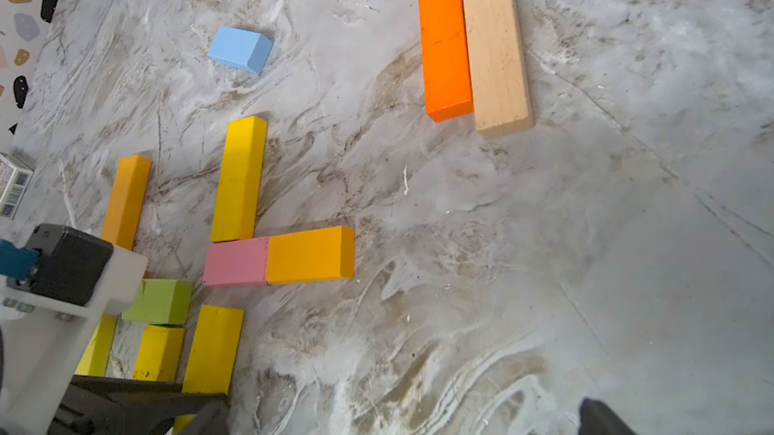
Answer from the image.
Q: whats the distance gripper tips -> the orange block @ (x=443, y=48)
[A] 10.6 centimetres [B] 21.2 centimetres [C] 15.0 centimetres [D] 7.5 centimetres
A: B
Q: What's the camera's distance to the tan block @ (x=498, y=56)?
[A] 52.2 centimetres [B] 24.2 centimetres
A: B
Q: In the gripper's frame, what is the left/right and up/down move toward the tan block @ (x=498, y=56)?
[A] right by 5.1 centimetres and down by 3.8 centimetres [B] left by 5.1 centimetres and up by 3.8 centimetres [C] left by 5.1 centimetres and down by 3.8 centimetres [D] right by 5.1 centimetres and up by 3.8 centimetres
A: D
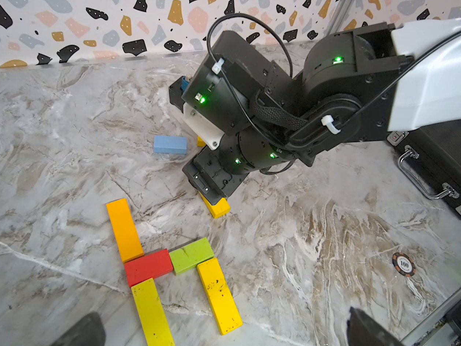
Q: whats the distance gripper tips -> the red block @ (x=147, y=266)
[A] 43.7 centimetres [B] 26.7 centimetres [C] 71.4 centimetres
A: B
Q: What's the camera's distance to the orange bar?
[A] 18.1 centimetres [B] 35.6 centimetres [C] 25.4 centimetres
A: B
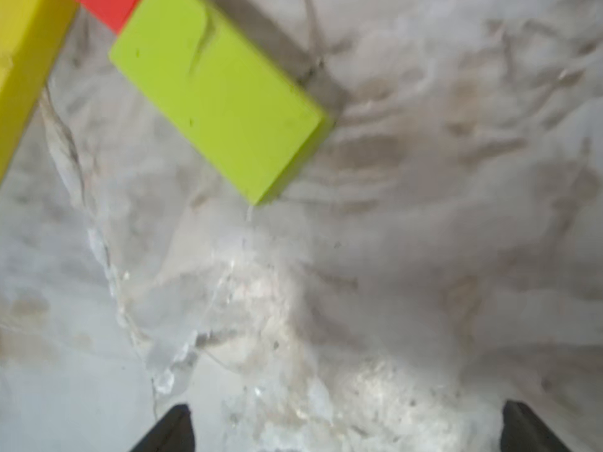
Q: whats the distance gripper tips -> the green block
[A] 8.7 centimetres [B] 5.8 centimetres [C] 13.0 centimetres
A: A
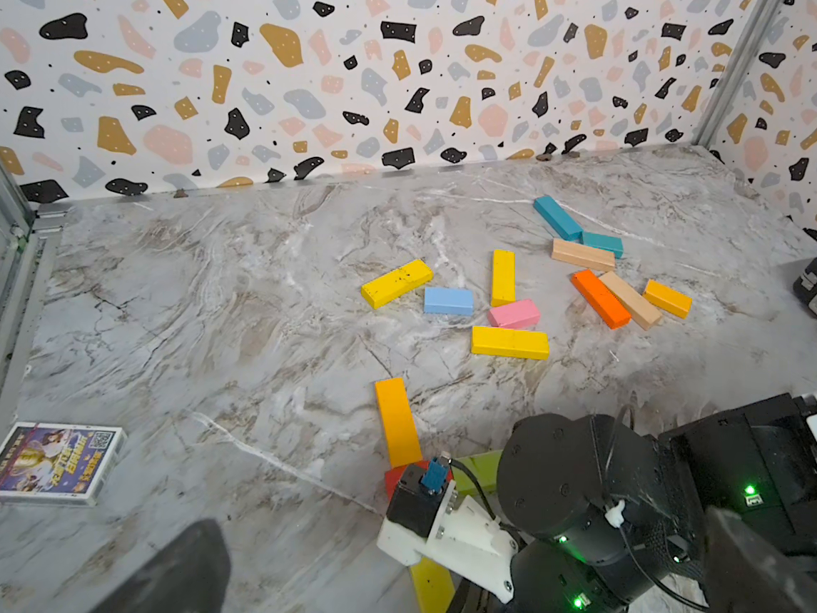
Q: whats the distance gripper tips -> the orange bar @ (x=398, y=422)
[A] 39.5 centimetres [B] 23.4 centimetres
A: A
